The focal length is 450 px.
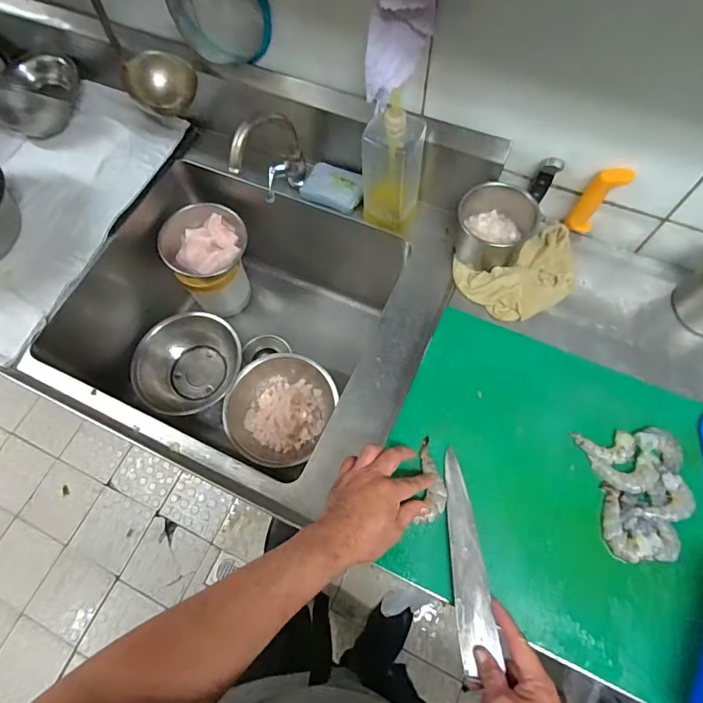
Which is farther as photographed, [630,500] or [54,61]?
[54,61]

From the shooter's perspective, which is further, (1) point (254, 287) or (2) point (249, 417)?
(1) point (254, 287)

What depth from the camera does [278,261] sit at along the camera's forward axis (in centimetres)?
116.4

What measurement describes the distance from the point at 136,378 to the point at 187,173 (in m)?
0.462

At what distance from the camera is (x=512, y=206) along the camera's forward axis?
75.0cm

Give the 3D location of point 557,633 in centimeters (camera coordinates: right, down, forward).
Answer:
(24.6, 33.7, 53.9)

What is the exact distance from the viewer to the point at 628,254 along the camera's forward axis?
788mm

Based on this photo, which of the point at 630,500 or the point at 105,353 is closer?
the point at 630,500

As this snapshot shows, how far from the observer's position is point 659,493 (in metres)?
0.580

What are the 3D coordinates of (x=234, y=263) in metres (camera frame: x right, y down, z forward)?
(-0.251, -0.189, 0.964)

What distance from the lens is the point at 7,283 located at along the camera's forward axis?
831mm

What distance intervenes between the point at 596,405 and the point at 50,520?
5.892 ft

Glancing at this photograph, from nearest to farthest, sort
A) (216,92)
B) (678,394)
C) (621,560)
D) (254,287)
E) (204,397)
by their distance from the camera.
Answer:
(621,560)
(678,394)
(216,92)
(204,397)
(254,287)

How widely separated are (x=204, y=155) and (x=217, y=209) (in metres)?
0.112

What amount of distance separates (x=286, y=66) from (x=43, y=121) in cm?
54.8

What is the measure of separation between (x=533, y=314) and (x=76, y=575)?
1.693 meters

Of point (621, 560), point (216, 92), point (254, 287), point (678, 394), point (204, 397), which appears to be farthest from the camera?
point (254, 287)

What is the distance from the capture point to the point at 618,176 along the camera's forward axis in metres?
0.630

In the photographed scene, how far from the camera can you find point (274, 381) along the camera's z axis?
1022 millimetres

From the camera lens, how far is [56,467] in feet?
5.551

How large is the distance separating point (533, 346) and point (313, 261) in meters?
0.642

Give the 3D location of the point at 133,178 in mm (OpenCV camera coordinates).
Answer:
(-437, -347, 902)

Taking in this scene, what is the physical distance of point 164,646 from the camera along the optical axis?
0.353 m
